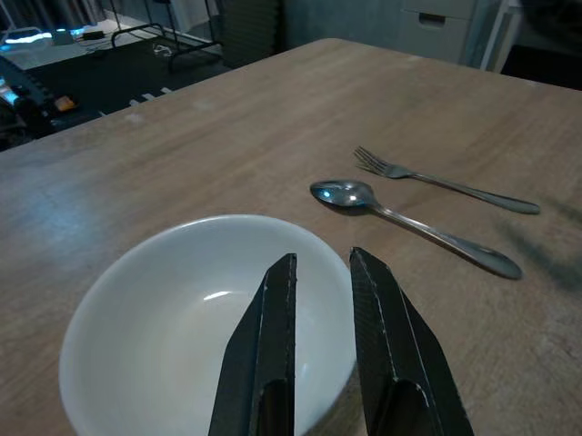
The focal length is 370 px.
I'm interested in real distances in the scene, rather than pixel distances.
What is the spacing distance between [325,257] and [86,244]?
0.207 meters

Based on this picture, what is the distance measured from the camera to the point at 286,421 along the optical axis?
7.0cm

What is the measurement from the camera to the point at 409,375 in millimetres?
67

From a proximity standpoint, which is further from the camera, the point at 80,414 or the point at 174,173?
the point at 174,173

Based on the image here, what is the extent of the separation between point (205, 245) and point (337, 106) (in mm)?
318

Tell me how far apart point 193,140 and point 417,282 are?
0.304 metres

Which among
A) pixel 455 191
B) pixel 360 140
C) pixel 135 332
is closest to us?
pixel 135 332

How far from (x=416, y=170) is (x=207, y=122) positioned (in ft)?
0.870

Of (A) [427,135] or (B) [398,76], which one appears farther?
(B) [398,76]

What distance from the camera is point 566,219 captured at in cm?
30.0

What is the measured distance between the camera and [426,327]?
0.076m

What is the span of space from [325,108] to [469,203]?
241 millimetres

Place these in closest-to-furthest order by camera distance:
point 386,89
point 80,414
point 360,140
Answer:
point 80,414, point 360,140, point 386,89

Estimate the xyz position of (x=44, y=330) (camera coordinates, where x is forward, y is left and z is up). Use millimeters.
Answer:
(240, 165, -73)

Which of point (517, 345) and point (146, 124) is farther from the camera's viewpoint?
point (146, 124)

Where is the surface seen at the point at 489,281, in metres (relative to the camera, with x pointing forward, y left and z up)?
(0.255, -0.133, -0.043)

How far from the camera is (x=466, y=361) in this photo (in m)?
0.212

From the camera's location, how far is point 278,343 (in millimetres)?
73

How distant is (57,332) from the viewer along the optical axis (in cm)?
23.8

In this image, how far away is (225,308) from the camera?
23.4 cm

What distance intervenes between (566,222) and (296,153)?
0.250 meters

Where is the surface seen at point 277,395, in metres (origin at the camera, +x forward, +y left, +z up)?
(0.067, 0.003, -0.032)

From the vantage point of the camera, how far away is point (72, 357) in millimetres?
177
